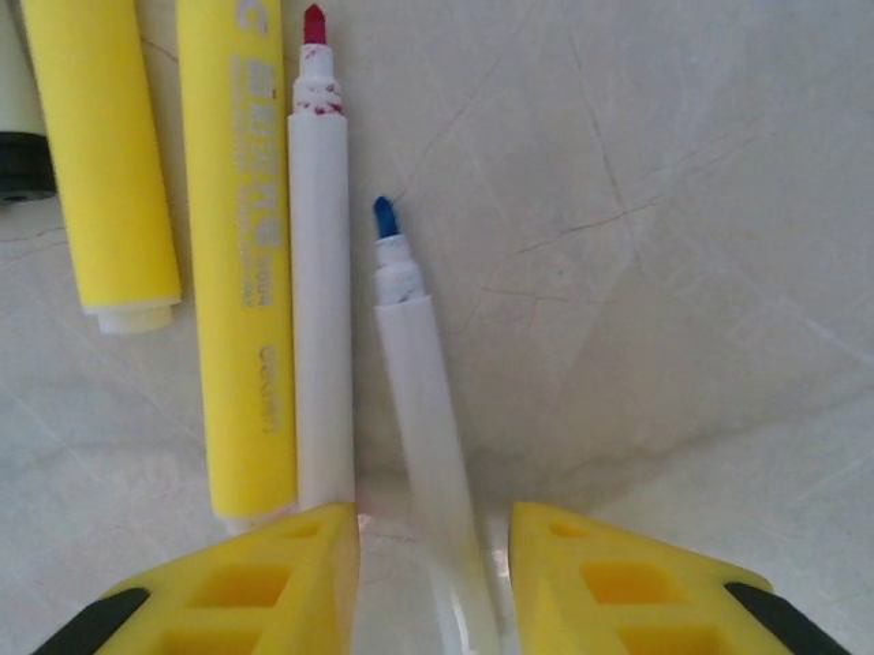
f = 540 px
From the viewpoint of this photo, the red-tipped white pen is eight centimetres away.
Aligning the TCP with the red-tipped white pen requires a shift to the left.
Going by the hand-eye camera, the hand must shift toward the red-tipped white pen up.
